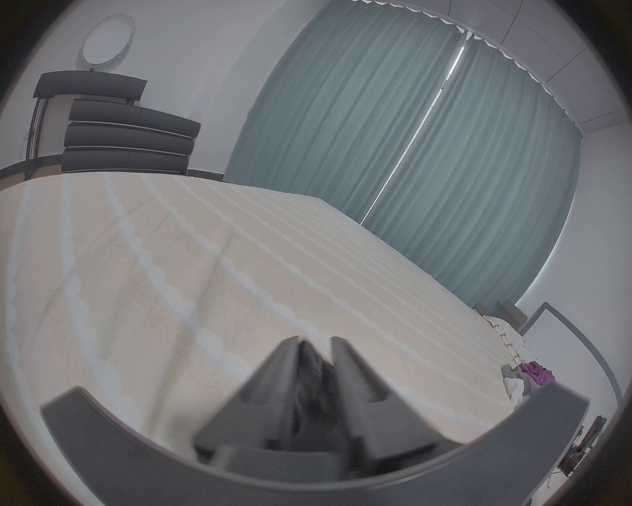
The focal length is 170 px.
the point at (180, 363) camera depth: 81 millimeters
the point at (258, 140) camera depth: 1552 millimeters
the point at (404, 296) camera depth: 388 millimeters
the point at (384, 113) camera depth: 1073 millimeters
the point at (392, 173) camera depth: 1185 millimeters
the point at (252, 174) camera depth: 1673 millimeters
